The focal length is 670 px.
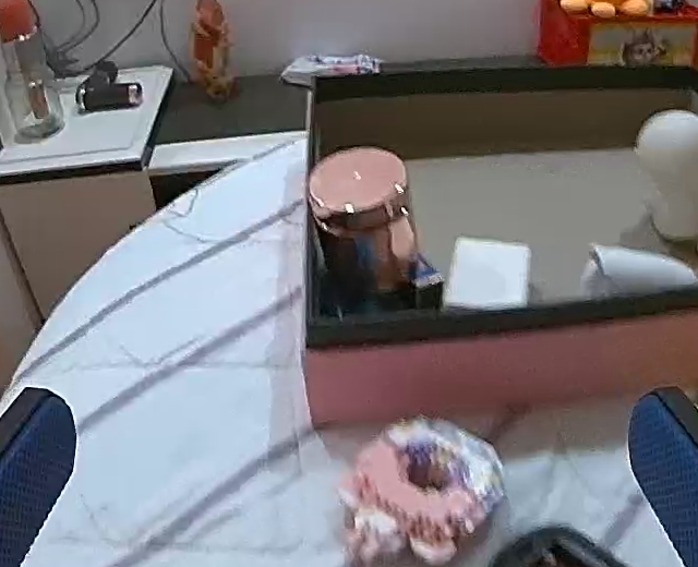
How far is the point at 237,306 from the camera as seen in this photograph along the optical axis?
341mm

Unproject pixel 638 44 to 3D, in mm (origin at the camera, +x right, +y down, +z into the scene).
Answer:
(572, -456, 1173)

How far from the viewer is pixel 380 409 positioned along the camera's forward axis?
10.91 inches

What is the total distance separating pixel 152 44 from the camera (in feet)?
4.27

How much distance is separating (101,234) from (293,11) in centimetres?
59.7

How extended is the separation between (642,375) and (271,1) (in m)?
1.21

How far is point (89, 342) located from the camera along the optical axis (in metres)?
0.32

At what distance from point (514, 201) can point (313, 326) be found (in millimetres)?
197

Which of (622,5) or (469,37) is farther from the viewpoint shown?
(469,37)

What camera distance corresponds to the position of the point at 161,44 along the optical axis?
1.31m

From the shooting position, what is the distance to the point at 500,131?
1.442ft

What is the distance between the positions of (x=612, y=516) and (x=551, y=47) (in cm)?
125.4

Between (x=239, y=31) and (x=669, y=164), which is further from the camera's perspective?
(x=239, y=31)

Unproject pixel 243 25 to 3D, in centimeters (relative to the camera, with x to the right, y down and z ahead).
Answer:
(-21.9, -52.8, 130.3)

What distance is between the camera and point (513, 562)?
21.6cm

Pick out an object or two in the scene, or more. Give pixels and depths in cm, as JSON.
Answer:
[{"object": "pink tray", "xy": [581, 352], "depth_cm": 26.3}, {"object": "round table", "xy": [187, 352], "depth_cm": 31.5}, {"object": "pink scrunchie", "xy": [422, 492], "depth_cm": 23.1}, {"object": "pink jar", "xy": [362, 217], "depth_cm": 28.6}, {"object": "white figurine", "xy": [682, 172], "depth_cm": 32.9}, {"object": "white box", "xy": [486, 273], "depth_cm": 31.4}]

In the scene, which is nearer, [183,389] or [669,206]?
[183,389]

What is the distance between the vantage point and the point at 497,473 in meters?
0.24
